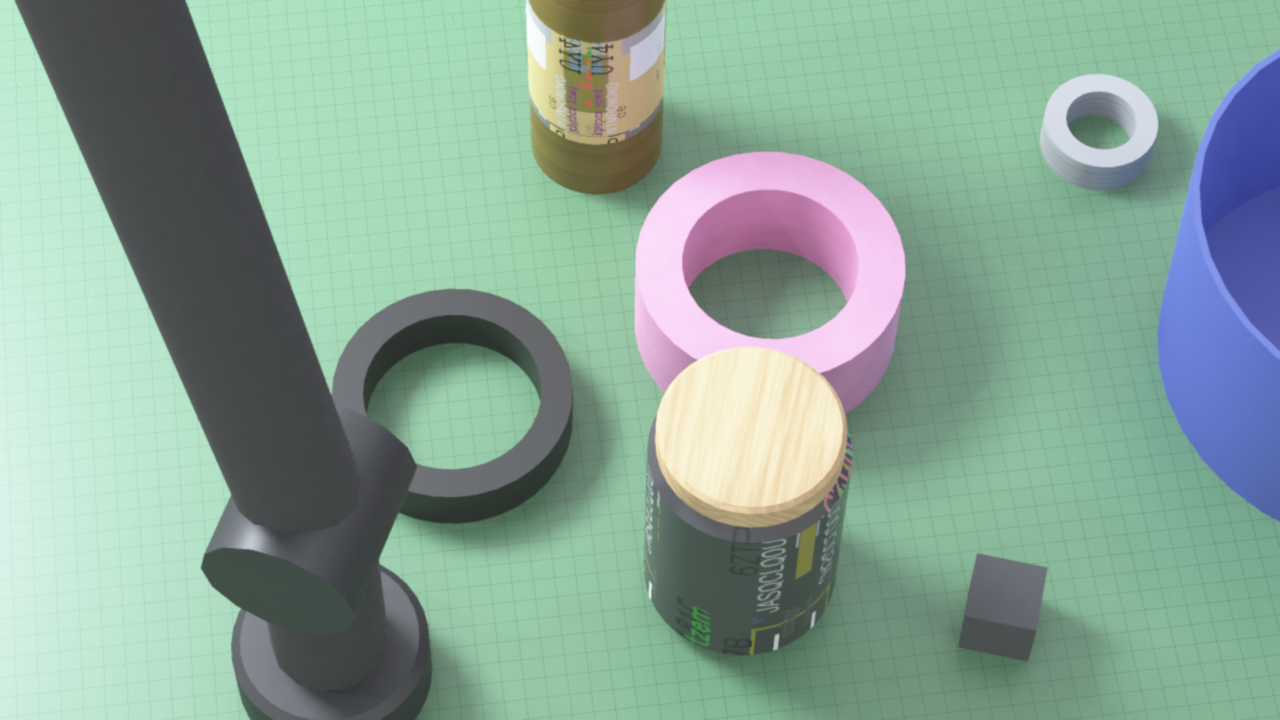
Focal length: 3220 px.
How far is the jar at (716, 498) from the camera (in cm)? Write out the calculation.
Actual size: about 7.8 cm
Endpoints: (646, 492), (845, 509)
Size in the image = sqrt((845 - 646)^2 + (509 - 492)^2) = 200 px
Depth = focal length * actual size / size in the image = 3220 * 7.8 / 200 = 125.6 cm
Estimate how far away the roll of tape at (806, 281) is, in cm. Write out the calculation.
Actual size: about 11.4 cm
Endpoints: (636, 262), (901, 293)
Size in the image = sqrt((901 - 636)^2 + (293 - 262)^2) = 267 px
Depth = focal length * actual size / size in the image = 3220 * 11.4 / 267 = 137.5 cm
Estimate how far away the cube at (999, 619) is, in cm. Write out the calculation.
Actual size: about 4.0 cm
Endpoints: (993, 654), (1012, 560)
Size in the image = sqrt((1012 - 993)^2 + (654 - 560)^2) = 96 px
Depth = focal length * actual size / size in the image = 3220 * 4.0 / 96 = 134.2 cm
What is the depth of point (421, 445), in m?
1.383
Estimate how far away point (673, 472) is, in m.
1.235
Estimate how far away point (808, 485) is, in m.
1.232
